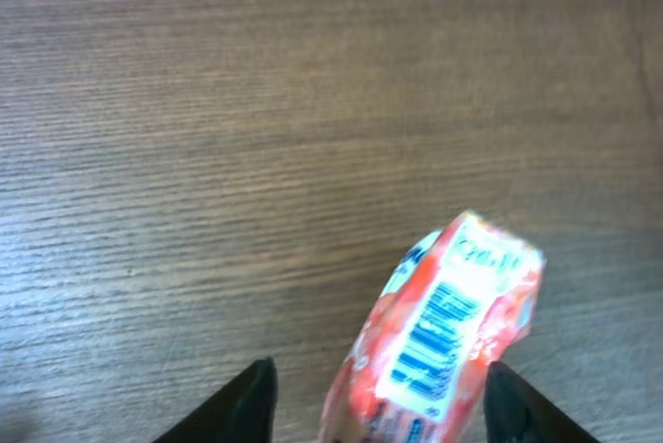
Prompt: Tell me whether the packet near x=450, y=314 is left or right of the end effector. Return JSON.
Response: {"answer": "right"}

